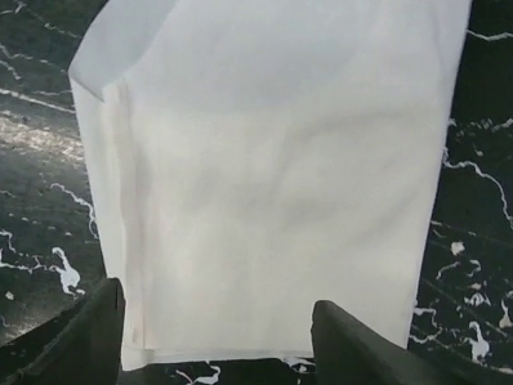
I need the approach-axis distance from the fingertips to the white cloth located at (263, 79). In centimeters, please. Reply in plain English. The axial distance from the jaws to the white cloth located at (263, 79) is 12.0 centimeters.
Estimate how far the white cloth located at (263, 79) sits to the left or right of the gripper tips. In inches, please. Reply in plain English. With respect to the gripper tips, the lateral displacement of the white cloth located at (263, 79) is 0.9 inches to the right.
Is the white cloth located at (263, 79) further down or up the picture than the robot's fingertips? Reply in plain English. The white cloth located at (263, 79) is further up in the picture.
